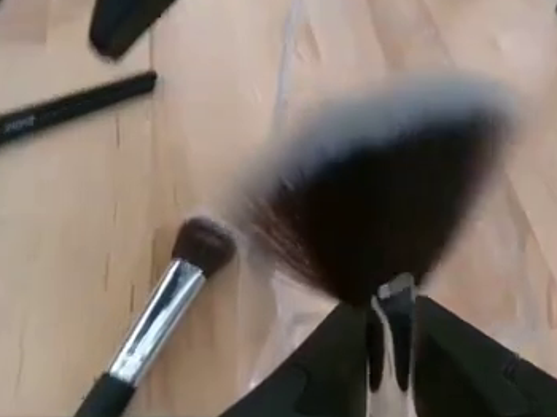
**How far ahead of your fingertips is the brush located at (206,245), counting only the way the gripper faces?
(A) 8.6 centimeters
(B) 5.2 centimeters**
A

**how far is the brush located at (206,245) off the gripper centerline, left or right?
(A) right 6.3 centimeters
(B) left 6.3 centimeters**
B

